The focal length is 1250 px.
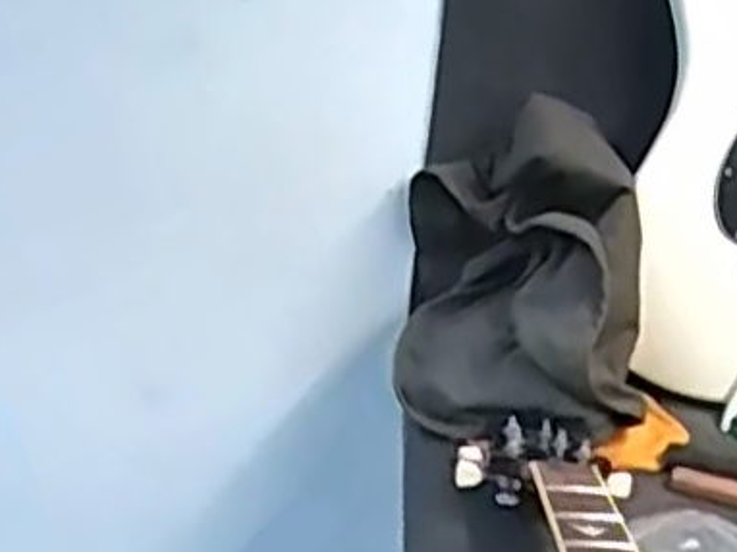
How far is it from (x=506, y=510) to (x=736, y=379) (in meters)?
0.295

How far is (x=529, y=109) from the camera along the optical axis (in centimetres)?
105.0

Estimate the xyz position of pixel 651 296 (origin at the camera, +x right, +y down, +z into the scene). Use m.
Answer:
(0.232, 0.017, 1.013)

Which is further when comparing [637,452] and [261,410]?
[261,410]

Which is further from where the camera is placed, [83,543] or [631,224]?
[83,543]

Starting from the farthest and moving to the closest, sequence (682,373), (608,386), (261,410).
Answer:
1. (261,410)
2. (682,373)
3. (608,386)

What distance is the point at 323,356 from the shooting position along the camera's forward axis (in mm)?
1429

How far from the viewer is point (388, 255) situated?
130.1 centimetres

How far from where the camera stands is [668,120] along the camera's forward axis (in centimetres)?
102.8

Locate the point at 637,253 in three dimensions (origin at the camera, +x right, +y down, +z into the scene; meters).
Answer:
(0.216, -0.018, 0.990)

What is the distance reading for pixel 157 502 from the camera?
5.097ft

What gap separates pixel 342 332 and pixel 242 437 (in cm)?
19.3

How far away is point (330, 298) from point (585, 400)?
500mm

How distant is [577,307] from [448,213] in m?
0.194

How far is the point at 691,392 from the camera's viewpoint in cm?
103.5

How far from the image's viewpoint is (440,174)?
3.587 ft

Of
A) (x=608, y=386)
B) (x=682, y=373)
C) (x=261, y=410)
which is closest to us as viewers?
(x=608, y=386)

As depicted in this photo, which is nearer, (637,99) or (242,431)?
(637,99)

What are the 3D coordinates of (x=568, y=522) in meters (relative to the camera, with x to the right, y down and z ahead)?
(0.118, 0.145, 0.737)

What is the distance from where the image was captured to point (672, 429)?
0.972 m

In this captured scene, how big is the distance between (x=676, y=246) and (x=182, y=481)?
0.739 m

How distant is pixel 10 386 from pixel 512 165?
64.4 centimetres

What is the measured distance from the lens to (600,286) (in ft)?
2.986
